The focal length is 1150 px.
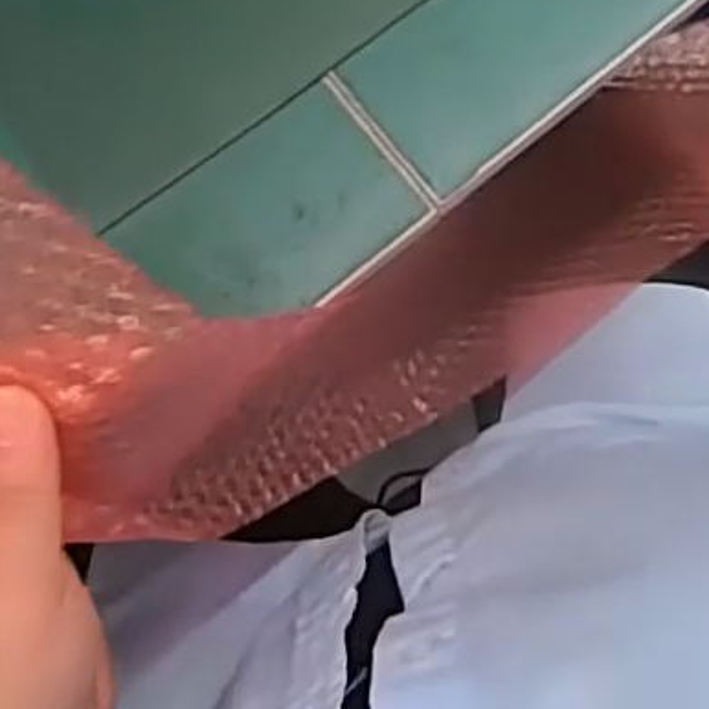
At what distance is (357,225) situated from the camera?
0.367 m

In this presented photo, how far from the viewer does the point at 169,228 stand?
353 millimetres

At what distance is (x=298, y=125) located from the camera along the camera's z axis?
14.58 inches

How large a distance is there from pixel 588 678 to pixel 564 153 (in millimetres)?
449

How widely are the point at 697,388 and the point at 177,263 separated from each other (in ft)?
0.963

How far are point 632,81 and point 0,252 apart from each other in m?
0.487

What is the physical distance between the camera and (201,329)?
0.277 meters

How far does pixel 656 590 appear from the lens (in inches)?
9.95

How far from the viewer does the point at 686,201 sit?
603 mm

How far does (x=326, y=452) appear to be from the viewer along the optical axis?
0.451 metres

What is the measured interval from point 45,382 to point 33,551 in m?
0.041

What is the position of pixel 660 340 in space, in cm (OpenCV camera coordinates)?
(14.6, -0.7, 55.2)

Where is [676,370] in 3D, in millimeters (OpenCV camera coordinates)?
(152, 6, 548)

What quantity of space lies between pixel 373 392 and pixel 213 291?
15.1cm

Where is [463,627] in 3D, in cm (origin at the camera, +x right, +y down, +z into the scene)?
(2.6, 6.4, 27.9)

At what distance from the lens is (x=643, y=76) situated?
66.0cm

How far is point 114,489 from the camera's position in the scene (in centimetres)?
34.3
